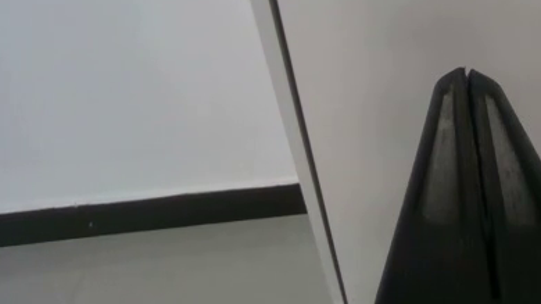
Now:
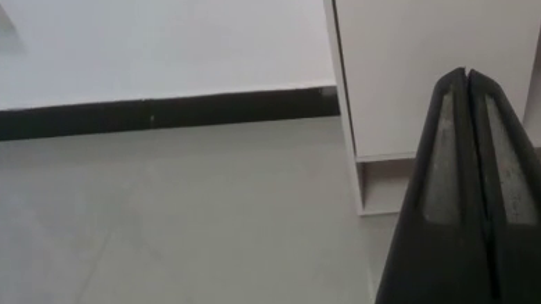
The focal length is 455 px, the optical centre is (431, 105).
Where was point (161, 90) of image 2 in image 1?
[102, 194]
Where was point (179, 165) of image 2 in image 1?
[124, 294]
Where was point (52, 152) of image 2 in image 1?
out of view
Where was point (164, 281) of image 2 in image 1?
out of view
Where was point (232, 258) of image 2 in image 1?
out of view
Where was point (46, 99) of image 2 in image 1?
out of view
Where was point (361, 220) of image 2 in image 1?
out of view
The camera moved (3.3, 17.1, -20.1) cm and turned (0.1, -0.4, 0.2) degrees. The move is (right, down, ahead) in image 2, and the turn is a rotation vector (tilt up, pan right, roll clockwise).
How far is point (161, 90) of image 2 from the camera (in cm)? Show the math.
In image 1: (102, 194)
Lens distortion: small
With the camera's turn undone = (102, 194) rotated by (-0.1, 0.4, -0.2) degrees = (107, 196)
Disparity in y = 196 - 90 = 106 px
Pixels from centre = 196 - 105 = 91 px
Depth = (focal length · move down - pixels from centre · move ahead) / disparity = (455 · 17.1 - 91 · (-20.1)) / 106 = (7780.5 - (-1829.1)) / 106 = 9609.6 / 106 = 90.7 cm
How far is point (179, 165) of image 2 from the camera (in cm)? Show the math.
In image 1: (124, 294)
Lens distortion: small
With the camera's turn undone = (124, 294) rotated by (-0.1, 0.4, -0.2) degrees = (129, 295)
Disparity in y = 295 - 165 = 130 px
Pixels from centre = 295 - 105 = 190 px
Depth = (focal length · move down - pixels from centre · move ahead) / disparity = (455 · 17.1 - 190 · (-20.1)) / 130 = (7780.5 - (-3819)) / 130 = 11599.5 / 130 = 89.2 cm
